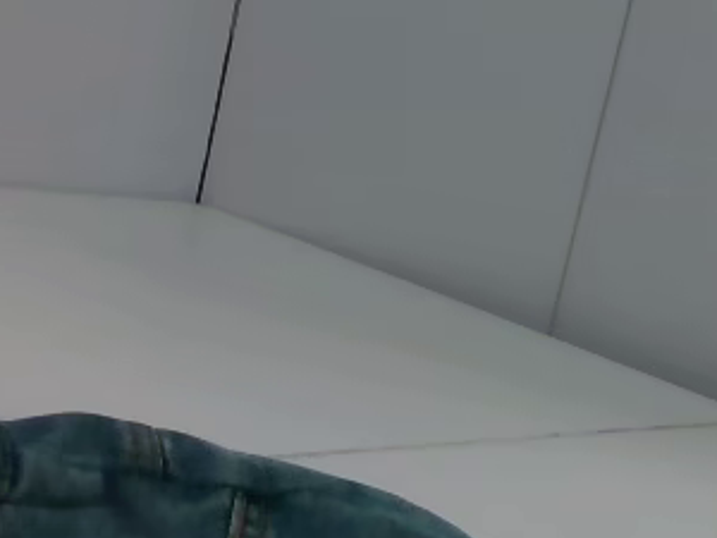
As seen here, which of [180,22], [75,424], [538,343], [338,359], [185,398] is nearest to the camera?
[75,424]

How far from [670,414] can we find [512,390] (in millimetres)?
105

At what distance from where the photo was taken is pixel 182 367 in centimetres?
75.9

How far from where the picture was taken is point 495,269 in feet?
3.720

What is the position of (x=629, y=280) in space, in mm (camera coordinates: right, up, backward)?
(195, -8, -1054)

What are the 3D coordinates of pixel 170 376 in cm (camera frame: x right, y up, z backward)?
(-9.4, -5.4, -73.1)

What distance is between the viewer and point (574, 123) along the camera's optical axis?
1090 mm

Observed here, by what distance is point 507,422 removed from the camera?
2.610 ft

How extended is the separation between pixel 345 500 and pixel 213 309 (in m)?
0.509

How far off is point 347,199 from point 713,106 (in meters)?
0.343

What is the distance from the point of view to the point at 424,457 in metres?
0.690

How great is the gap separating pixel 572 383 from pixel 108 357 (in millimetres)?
326

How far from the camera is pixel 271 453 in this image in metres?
0.641

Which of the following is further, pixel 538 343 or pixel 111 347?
pixel 538 343

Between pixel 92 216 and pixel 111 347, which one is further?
pixel 92 216

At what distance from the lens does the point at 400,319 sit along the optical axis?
102.2 cm

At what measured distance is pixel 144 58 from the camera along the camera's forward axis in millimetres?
1265

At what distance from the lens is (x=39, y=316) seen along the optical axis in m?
0.799

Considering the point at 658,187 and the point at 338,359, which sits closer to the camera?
the point at 338,359

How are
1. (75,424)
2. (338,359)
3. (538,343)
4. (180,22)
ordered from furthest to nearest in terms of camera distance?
(180,22) → (538,343) → (338,359) → (75,424)

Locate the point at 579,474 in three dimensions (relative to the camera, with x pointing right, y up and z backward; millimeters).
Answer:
(108, -101, -721)

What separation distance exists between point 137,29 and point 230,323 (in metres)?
0.453

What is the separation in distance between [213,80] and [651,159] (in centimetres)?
45.2
